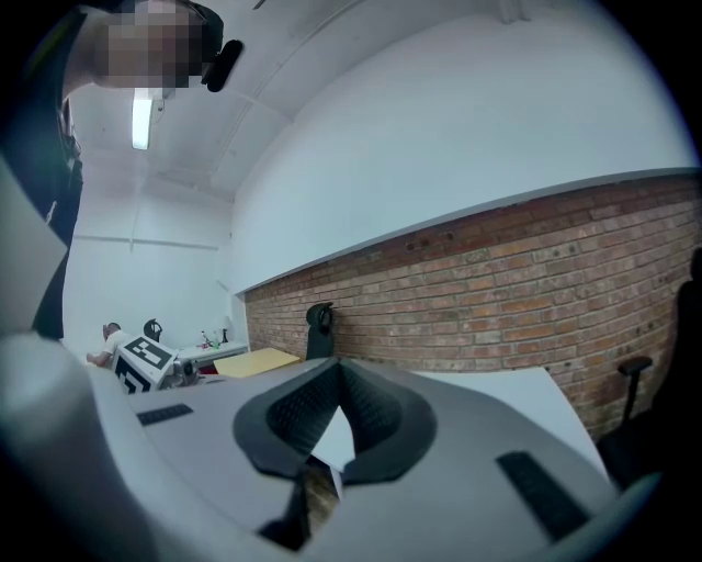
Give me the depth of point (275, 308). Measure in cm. approx. 148.7 centimeters
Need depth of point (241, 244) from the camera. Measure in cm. approx. 177.0 centimeters
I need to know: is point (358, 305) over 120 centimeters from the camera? nope
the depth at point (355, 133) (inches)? approx. 31.5 inches
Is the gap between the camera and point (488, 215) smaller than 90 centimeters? yep
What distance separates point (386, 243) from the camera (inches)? approx. 33.1 inches
